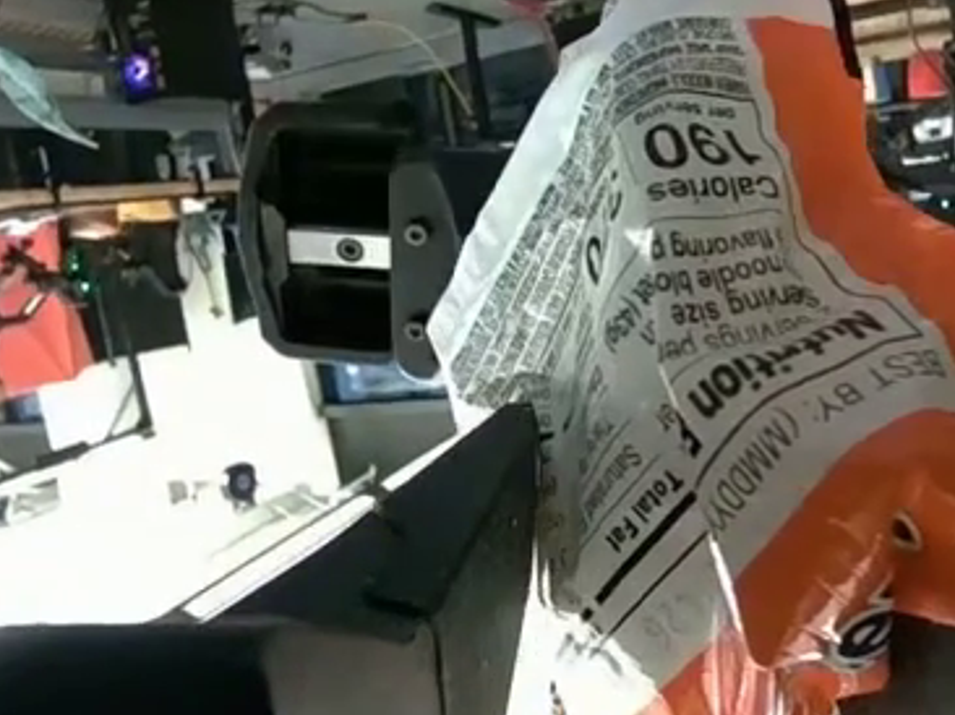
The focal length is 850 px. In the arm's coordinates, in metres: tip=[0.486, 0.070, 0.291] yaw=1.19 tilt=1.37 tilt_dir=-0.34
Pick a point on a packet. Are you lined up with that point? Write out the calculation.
Packet: at (810, 364)
Going straight down, the gripper lands at: (612, 98)
Error right in the picture ~ 0.012 m
Error up in the picture ~ 0.026 m, after correcting for the viewing angle (in raw pixels, the point is below the landing spot)
Picture right, in the arm's axes = (cos(yaw), sin(yaw)) = (cos(1.19), sin(1.19)) = (0.372, 0.928)
Picture up, in the arm's axes = (-sin(yaw), cos(yaw)) = (-0.928, 0.372)
Move = error right * picture right + error up * picture up = 0.012 * (0.372, 0.928) + 0.026 * (-0.928, 0.372) = (-0.020, 0.021) m
Target = tip + move = (0.486, 0.070) + (-0.020, 0.021) = (0.466, 0.091) m
Distance to move = sqrt((-0.020)**2 + 0.021**2) = 0.029 m
Lined up (within 0.02 m)? 0.029 >= 0.02, so no
